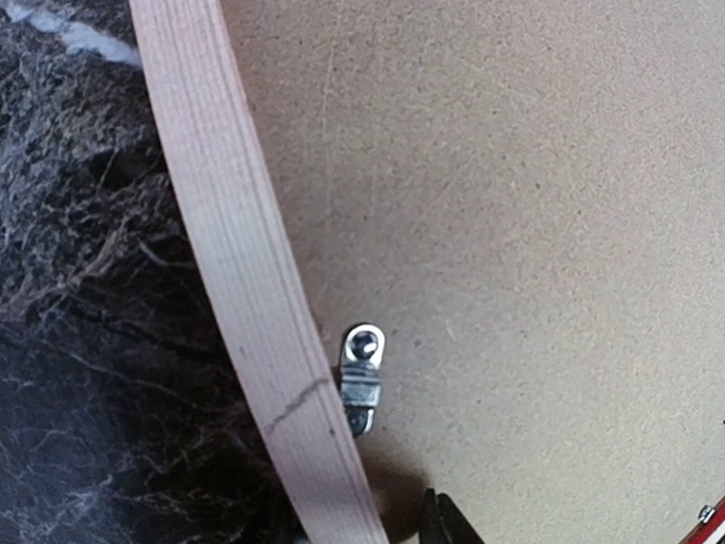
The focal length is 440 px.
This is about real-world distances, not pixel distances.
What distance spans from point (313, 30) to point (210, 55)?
0.075ft

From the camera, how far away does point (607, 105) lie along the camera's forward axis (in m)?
0.100

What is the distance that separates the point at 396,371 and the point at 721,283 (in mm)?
129

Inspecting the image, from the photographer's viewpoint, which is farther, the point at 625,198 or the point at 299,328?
the point at 625,198

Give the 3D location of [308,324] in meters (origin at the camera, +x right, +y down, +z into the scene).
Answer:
(-0.009, 0.009, 0.075)

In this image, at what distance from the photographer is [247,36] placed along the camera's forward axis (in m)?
0.075

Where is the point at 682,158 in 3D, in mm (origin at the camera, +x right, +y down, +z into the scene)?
(100, -36, 111)

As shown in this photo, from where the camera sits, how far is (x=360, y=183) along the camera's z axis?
0.085 m

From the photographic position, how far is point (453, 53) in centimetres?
8.7

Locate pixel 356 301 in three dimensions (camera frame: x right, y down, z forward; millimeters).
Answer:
(-1, 6, 87)

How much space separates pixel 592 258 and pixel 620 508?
9.4cm

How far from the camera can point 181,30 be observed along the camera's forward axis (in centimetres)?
6.5

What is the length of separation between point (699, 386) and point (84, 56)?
20.9cm

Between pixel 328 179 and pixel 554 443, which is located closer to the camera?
pixel 328 179

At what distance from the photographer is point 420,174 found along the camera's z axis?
0.088m

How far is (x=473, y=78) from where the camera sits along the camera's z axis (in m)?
0.089

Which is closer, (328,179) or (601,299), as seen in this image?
(328,179)

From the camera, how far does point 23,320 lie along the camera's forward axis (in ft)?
0.244

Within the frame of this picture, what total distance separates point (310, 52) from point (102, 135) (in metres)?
0.045

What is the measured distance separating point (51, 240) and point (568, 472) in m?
0.144

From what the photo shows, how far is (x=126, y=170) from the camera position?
0.257ft
